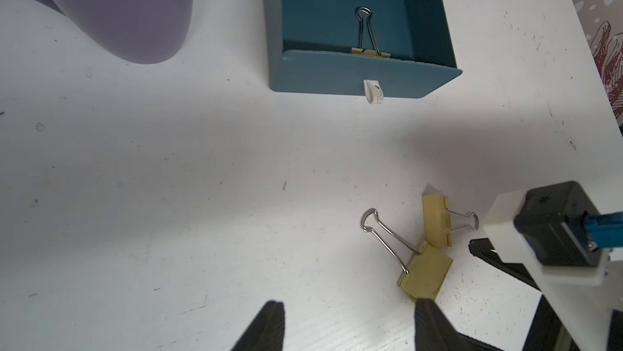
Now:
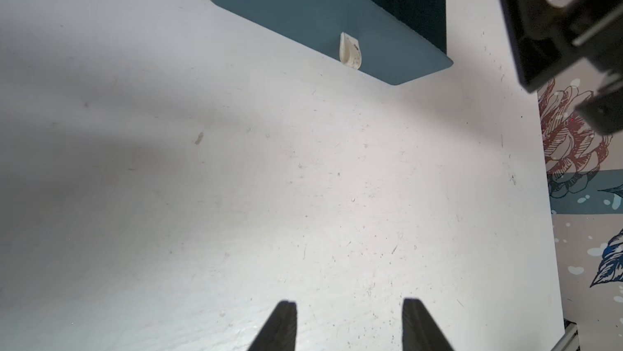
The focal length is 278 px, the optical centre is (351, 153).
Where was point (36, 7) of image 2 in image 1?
[187, 135]
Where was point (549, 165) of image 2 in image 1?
[622, 116]
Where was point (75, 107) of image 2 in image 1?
[216, 186]
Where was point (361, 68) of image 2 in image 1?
[386, 98]
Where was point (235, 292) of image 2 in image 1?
[328, 284]
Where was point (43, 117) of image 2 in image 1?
[203, 196]
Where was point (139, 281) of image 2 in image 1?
[270, 283]
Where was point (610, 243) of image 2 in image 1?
out of view
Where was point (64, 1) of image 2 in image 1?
[198, 126]
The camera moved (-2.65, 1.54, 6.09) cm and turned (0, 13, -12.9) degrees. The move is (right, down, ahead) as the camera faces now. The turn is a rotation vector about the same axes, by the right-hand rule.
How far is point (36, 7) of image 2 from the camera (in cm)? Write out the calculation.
Match in image 1: (187, 135)
Lens distortion: small, but non-square pixels can throw off triangulation
Depth ≈ 12.8 cm
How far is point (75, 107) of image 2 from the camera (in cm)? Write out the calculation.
Match in image 1: (216, 186)
Lens distortion: small
Corrected for the turn = (216, 186) rotated by (0, -13, 12.9) degrees = (122, 147)
Disparity in x = 122 - 75 = 47 px
Pixels from centre = 122 - 351 = -229 px
Depth = (focal length · move right - pixels from centre · move ahead) / disparity = (278 · (-2.65) - (-229) · 6.09) / 47 = (-736.7 - (-1394.61)) / 47 = 657.91 / 47 = 14.0 cm
